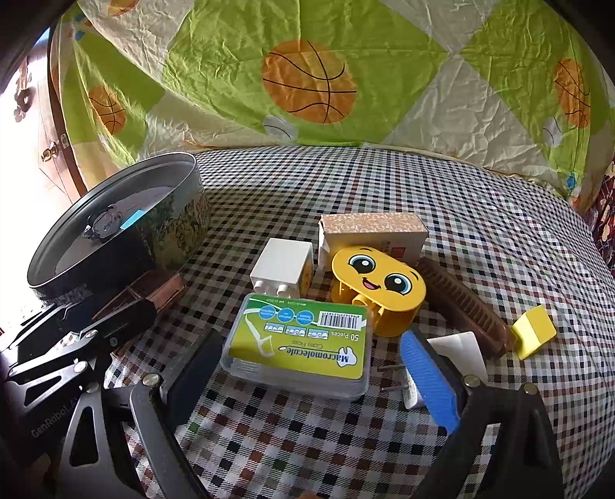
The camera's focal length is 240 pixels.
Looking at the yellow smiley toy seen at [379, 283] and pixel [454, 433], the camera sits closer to pixel [454, 433].
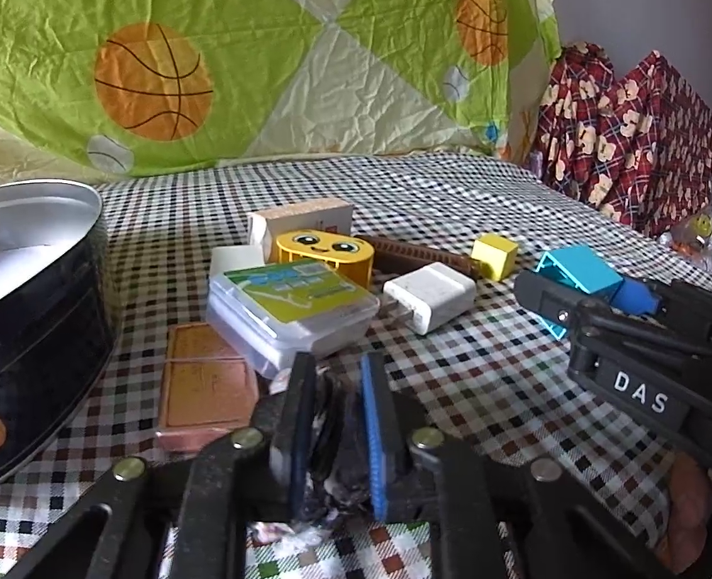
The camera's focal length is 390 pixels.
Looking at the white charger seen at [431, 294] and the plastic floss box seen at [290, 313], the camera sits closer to the plastic floss box.
